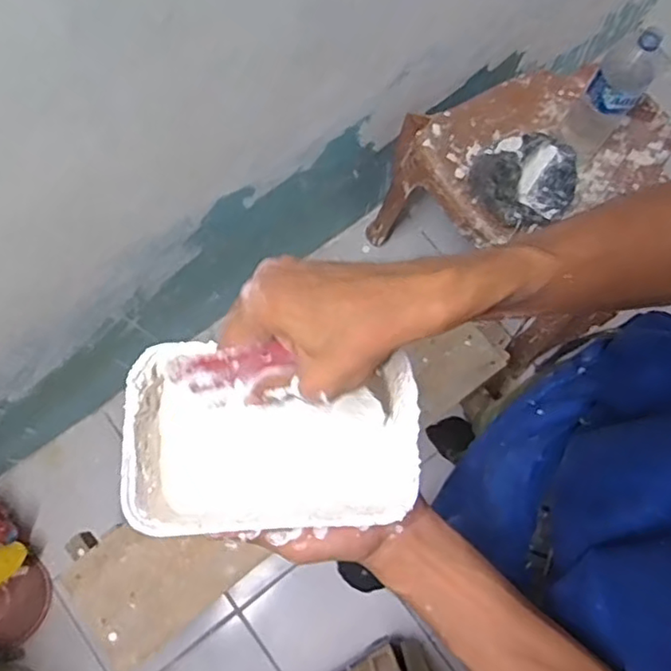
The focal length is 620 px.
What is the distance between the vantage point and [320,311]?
306 millimetres

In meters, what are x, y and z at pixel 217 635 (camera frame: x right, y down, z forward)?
(-0.251, 0.640, 1.314)

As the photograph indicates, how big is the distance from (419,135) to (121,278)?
1.974 ft

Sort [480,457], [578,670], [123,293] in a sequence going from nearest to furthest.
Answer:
1. [578,670]
2. [480,457]
3. [123,293]

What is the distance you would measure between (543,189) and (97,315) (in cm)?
83.5

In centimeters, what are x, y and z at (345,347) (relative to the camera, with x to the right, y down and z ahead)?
(0.5, 0.6, 30.7)

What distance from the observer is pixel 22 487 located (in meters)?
1.323

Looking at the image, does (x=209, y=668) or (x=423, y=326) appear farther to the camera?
(x=209, y=668)

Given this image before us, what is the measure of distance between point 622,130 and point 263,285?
1.176 meters

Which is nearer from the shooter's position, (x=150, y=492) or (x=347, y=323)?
(x=347, y=323)

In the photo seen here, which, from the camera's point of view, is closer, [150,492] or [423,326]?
[423,326]

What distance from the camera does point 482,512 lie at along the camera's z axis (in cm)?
56.1

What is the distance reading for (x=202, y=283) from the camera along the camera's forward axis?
4.047 feet

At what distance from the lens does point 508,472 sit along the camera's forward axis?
554 millimetres

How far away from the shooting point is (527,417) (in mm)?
602

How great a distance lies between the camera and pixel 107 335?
1160 millimetres

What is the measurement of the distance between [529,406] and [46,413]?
3.303 ft

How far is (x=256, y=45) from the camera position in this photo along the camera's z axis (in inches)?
32.07

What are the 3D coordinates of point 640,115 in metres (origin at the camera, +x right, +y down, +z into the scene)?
(0.610, -0.439, 1.232)

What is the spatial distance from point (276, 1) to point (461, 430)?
90.8cm

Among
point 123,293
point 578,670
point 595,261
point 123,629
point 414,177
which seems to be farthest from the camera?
point 414,177

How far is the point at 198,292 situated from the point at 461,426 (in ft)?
2.054

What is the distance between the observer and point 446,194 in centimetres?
115.4
